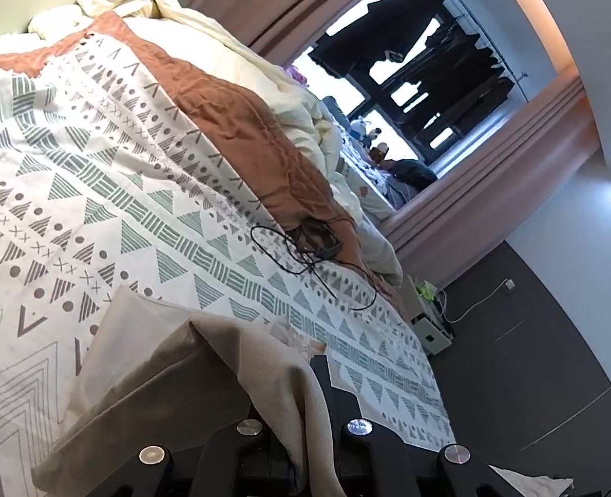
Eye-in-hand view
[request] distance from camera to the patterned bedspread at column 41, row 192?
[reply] Somewhere near 360 millimeters.
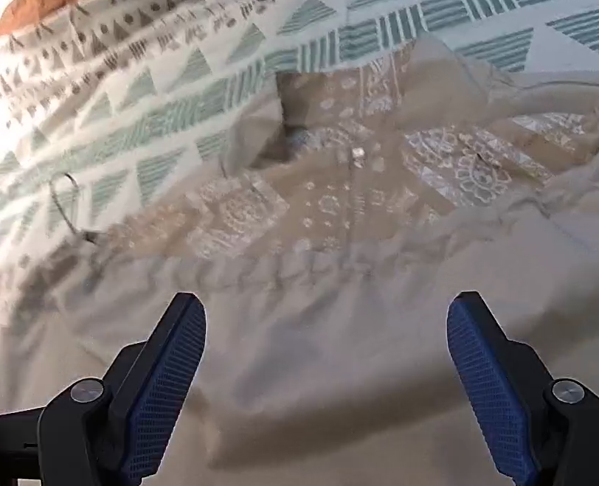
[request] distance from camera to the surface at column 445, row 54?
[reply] Somewhere near 266 millimeters.
